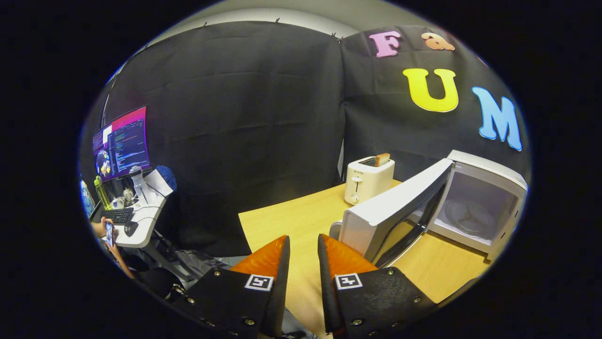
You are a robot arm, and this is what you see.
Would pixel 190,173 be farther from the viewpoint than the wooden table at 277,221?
Yes.
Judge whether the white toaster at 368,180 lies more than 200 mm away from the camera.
Yes.
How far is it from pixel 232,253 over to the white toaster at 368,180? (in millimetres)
1116 mm.
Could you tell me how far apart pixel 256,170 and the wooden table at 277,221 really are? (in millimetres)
469 mm.
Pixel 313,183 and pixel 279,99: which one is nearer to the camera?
Pixel 279,99.
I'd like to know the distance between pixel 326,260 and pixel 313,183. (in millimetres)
974 mm.
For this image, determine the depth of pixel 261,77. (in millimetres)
678 mm.
